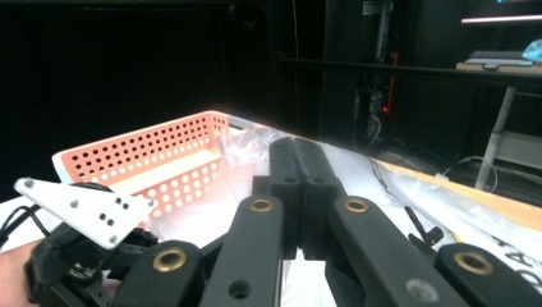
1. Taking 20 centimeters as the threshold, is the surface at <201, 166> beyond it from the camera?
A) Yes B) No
A)
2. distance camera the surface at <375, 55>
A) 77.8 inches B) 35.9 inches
A)
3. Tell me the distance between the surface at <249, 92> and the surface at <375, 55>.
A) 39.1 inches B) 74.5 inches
A)
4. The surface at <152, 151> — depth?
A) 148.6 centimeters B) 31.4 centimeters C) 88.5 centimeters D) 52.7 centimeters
D)
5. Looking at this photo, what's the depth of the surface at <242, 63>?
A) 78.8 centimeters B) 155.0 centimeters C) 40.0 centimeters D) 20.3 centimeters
B)
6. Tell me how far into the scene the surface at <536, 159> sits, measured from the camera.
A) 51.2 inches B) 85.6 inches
A)
